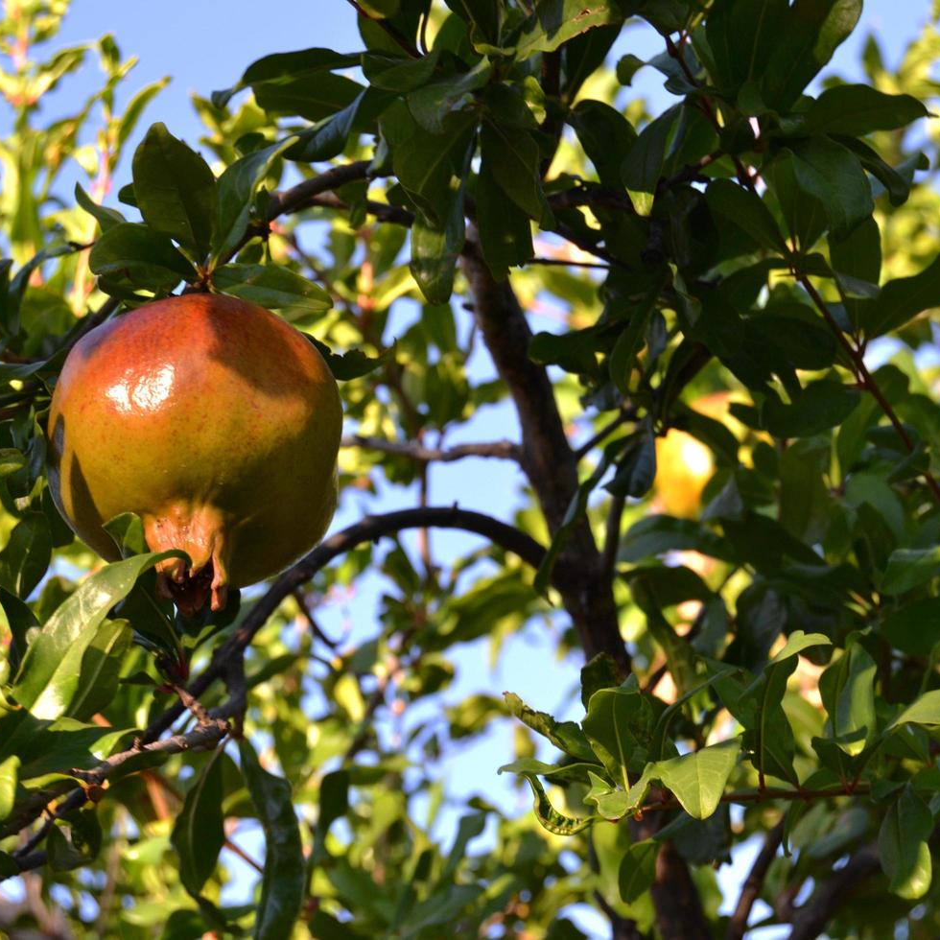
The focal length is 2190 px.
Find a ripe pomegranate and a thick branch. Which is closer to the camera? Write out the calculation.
Ripe pomegranate: at (199, 441), depth ~ 58.1 cm
Thick branch: at (549, 458), depth ~ 80.7 cm
Comparison: 58.1 < 80.7
Closer to the camera: ripe pomegranate
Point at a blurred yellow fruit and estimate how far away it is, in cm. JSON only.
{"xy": [687, 462], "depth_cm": 109.1}
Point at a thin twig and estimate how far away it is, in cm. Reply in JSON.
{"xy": [900, 429], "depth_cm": 74.7}
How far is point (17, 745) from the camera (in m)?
0.57
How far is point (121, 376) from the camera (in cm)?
58.5
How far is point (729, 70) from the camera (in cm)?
64.6
